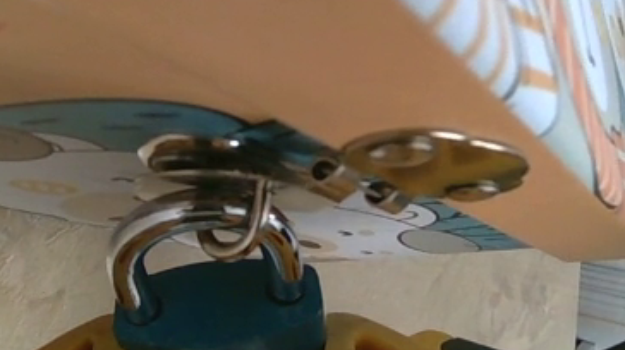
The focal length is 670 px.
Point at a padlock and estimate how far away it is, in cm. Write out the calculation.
Position in the image: (224, 338)
Endpoints: (115, 316), (322, 304)
Span in pixels = sqrt((322 - 115)^2 + (316 - 304)^2) = 207 px
Actual span ≈ 2.6 cm
Depth = focal length * actual span / span in pixels = 670 * 2.6 / 207 = 8.4 cm
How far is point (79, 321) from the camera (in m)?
0.150
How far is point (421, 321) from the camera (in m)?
0.293
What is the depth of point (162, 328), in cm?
8.1
